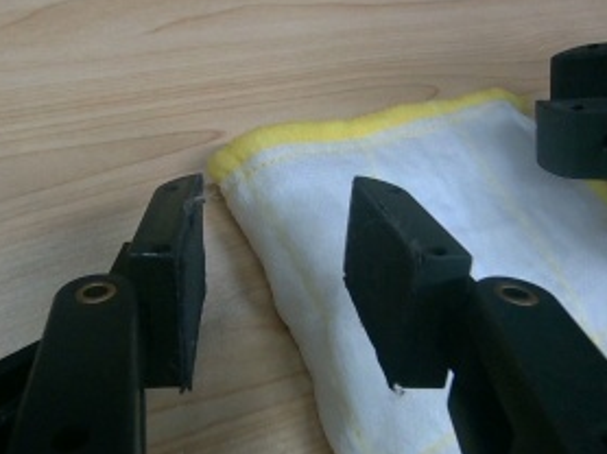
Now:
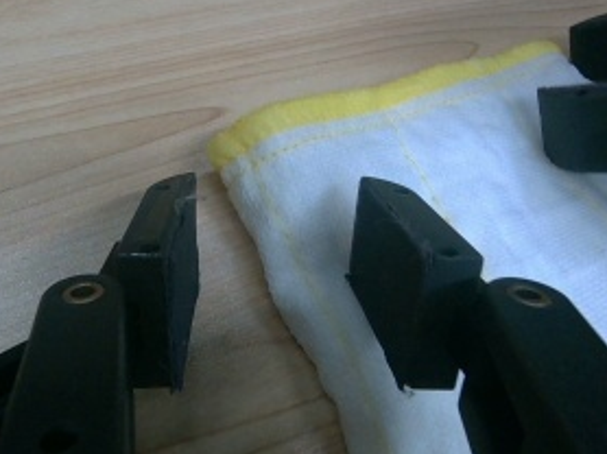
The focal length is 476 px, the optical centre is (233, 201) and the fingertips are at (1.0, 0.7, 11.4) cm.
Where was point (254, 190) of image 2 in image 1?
[249, 196]
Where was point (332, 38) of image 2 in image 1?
[316, 76]
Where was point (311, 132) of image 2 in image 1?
[294, 149]
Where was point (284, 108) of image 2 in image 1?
[271, 129]
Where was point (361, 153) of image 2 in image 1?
[337, 170]
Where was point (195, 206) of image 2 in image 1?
[202, 207]
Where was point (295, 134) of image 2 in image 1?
[281, 149]
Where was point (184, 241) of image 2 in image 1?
[193, 241]
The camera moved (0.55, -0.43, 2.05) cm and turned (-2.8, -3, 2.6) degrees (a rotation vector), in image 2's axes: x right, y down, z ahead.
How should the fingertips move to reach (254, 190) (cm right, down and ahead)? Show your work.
In image 1: (249, 196)
Lens distortion: small
Without the rotation = (249, 196) rotated by (2.8, 3, -2.6) degrees = (273, 171)
Shift in x = 273 − 254 = 19 px
Pixels from centre = 273 − 233 = 40 px
Depth = (focal length × move right − pixels from centre × move ahead) / shift = (476 × 0.55 − 40 × 2.05) / 19 = (261.8 − 82) / 19 = 179.8 / 19 = 9.5 cm
Right of the camera = (x − centre x) × depth / focal length = (254 − 233) × 9.5 / 476 = 0.4 cm
Down from the camera = (y − centre y) × depth / focal length = (190 − 201) × 9.5 / 476 = -0.2 cm
From the fingertips = (right, down, depth) − fingertips = (0.4, -0.2, 9.5) − (1.0, 0.7, 11.4) = (-0.6, -0.9, -1.9) cm
Would closing now pinch that exact spot? maybe
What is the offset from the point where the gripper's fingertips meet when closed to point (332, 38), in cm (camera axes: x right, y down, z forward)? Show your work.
In image 1: (316, 76)
Lens distortion: small
Without the rotation = (316, 76) rotated by (2.8, 3, -2.6) degrees = (337, 45)
Shift in y = 45 − 38 = 7 px, too small to triangulate
Depth ≈ 15.2 cm
Right of the camera = (x − centre x) × depth / focal length = (332 − 233) × 15.2 / 476 = 3.2 cm
Down from the camera = (y − centre y) × depth / focal length = (38 − 201) × 15.2 / 476 = -5.2 cm
From the fingertips = (right, down, depth) − fingertips = (3.2, -5.2, 15.2) − (1.0, 0.7, 11.4) = (2.2, -5.9, 3.8) cm
Would closing now pinch that exact spot? no
